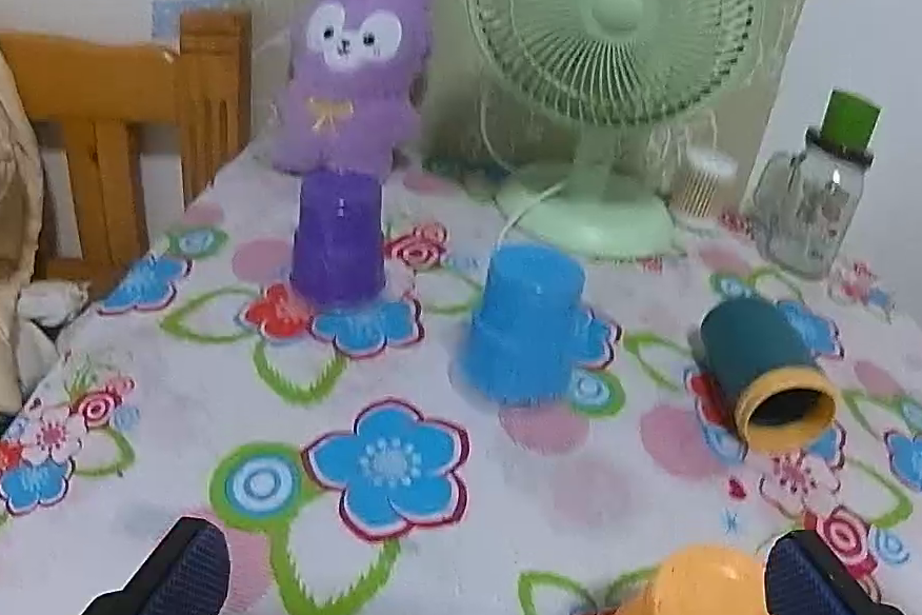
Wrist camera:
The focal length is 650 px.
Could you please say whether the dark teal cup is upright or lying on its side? The dark teal cup is lying on its side.
Can I get the width of the blue cup at (523, 325)? Round it. Reply in plain English. That'd be about 6 cm.
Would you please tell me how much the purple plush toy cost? I'm afraid I can't tell what the purple plush toy cost from the photo.
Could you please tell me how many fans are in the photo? There is one fan in the photo.
Before I do anything, I need to know how wide the purple cup at (337, 235) is. Round it. Reply in plain English. Best guess: 6 cm.
